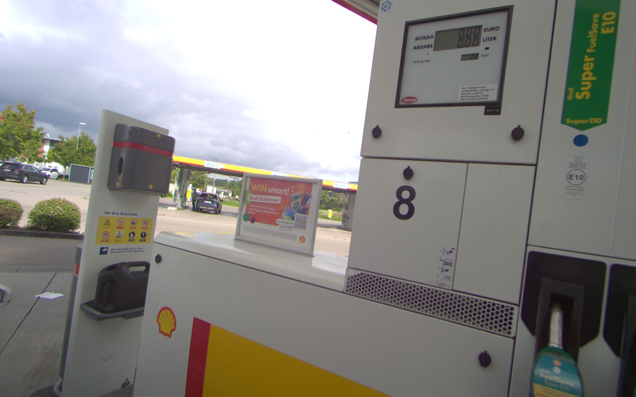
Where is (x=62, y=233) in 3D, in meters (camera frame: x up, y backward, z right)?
(-0.61, -7.85, -6.18)

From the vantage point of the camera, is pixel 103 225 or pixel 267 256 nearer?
pixel 267 256

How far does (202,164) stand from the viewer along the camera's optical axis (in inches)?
924

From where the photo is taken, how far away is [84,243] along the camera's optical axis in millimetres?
7599

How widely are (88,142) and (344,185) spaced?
4376 cm

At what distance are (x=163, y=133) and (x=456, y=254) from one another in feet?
67.0

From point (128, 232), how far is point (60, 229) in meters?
3.43

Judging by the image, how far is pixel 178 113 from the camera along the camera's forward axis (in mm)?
2018

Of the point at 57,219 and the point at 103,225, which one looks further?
the point at 103,225

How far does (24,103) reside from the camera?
33445mm

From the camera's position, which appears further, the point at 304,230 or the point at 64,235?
the point at 304,230

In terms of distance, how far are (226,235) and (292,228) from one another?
9.22m

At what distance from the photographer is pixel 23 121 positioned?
3206 cm

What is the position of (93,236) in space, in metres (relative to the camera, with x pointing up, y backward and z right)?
(-0.82, -9.71, -6.70)

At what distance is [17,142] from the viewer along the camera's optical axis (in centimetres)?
3483

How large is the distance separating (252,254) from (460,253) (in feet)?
52.0

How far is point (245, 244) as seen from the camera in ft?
41.1

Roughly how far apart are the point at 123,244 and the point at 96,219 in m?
6.92

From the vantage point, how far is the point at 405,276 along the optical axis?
943 centimetres

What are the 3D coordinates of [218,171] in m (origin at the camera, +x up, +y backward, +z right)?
(2.80, -26.51, -8.20)

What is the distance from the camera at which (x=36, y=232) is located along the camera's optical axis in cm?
759

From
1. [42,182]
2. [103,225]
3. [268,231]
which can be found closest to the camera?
[103,225]

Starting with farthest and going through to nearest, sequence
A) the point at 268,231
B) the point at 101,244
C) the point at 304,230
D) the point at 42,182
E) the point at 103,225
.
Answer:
the point at 42,182
the point at 304,230
the point at 268,231
the point at 103,225
the point at 101,244
